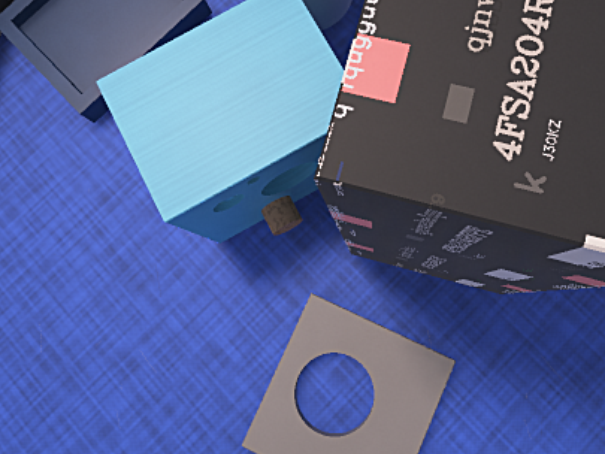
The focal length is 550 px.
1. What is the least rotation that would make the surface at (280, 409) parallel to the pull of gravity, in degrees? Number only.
90
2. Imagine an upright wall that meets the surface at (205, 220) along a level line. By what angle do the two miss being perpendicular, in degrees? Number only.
90
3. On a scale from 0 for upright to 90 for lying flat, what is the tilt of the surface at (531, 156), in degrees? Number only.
90
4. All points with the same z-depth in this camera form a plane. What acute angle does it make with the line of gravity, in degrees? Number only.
79
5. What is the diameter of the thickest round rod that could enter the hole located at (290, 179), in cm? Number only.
3.3
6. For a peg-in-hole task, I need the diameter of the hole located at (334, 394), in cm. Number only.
4.5
